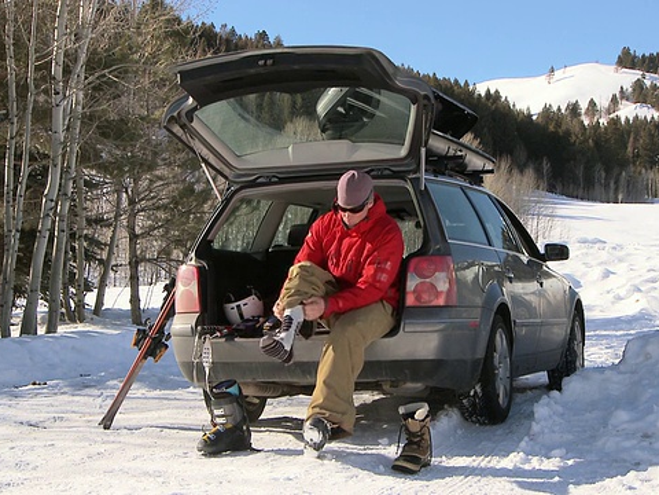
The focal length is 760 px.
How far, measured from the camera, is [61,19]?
43.9ft

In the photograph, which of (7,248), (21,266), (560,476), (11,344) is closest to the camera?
(560,476)

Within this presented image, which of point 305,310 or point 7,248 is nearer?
point 305,310

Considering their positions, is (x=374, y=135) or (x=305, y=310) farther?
(x=374, y=135)

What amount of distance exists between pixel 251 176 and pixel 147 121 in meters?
15.6

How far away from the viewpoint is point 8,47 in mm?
13923

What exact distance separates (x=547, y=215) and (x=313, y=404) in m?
52.0

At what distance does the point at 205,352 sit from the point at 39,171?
56.7 feet

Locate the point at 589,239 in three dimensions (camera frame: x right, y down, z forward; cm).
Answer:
(1557, -45, 4579)

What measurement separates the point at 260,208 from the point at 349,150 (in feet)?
3.82

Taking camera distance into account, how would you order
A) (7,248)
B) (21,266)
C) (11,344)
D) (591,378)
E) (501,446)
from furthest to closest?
(21,266)
(7,248)
(11,344)
(591,378)
(501,446)

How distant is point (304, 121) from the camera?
499 cm

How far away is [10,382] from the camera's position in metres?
8.04

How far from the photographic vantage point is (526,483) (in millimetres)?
3625

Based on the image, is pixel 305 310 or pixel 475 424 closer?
pixel 305 310

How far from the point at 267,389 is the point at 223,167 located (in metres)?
1.60

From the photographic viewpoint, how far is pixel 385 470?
381cm

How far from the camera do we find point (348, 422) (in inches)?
152

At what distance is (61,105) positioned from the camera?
13407 mm

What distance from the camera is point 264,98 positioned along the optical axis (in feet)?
16.2

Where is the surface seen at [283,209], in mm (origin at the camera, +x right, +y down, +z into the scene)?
(-371, -304, 6107)

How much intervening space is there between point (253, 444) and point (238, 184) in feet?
5.77

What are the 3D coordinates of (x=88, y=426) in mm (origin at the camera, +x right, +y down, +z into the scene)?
(-1642, 1221, 5144)
